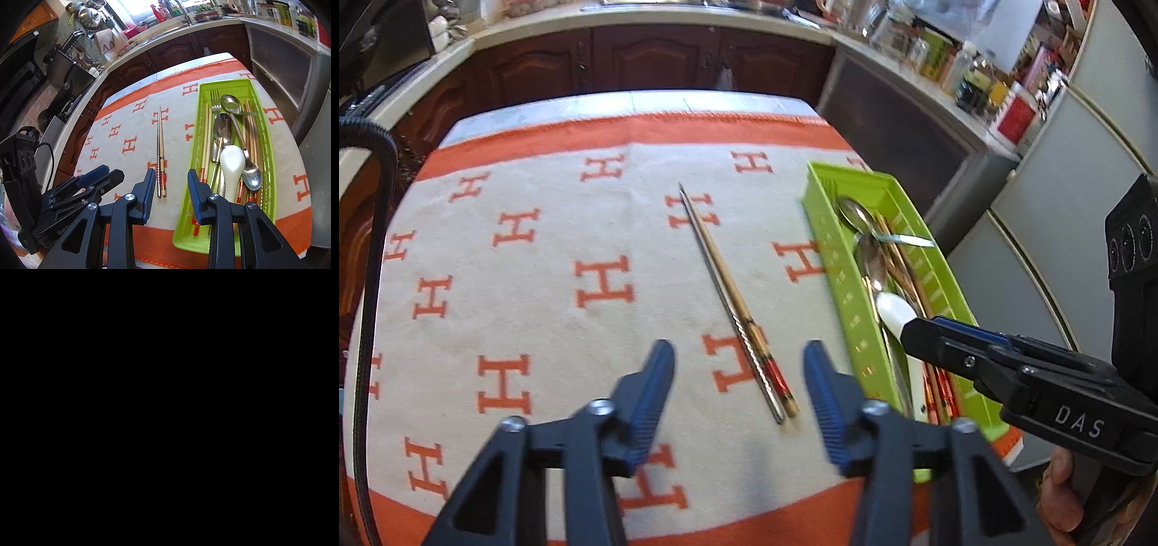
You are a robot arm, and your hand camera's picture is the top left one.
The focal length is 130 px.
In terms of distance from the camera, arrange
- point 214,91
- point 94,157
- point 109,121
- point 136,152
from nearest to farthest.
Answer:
1. point 214,91
2. point 136,152
3. point 94,157
4. point 109,121

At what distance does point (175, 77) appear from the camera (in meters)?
0.41

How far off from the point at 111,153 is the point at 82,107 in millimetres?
474

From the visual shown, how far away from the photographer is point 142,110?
1.256 ft

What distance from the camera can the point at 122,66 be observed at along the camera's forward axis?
0.81m

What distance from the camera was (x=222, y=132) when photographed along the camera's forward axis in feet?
0.66

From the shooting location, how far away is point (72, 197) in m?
0.09

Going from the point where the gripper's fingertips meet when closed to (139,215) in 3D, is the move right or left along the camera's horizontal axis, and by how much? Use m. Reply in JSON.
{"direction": "left", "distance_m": 0.020}

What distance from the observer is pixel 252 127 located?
195 millimetres

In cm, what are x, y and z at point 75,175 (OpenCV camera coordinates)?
(-38.0, 13.1, 38.3)

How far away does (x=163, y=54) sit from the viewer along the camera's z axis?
0.75 m

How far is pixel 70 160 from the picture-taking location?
481 mm

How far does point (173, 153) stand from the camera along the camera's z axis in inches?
9.82

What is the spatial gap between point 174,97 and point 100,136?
1.010 feet

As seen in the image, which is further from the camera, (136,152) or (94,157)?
(94,157)

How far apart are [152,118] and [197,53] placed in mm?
736

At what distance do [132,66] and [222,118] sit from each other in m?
0.91

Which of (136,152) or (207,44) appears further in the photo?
(207,44)

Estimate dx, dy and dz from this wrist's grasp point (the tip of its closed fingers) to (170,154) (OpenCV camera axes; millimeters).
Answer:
(-3, -13, 122)

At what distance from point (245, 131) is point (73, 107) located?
2.965 feet

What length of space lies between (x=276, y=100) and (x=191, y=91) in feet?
2.16

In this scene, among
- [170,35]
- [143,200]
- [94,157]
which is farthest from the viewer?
[170,35]

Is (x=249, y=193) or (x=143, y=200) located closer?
(x=143, y=200)

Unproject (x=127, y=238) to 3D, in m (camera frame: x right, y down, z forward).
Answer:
(-0.020, 0.044, 0.043)

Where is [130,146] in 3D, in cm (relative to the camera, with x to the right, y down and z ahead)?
(-10.3, 1.2, 31.4)

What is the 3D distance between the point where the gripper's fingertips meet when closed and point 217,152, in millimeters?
107

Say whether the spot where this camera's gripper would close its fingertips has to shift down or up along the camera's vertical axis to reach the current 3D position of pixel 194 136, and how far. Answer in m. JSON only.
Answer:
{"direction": "up", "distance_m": 0.046}
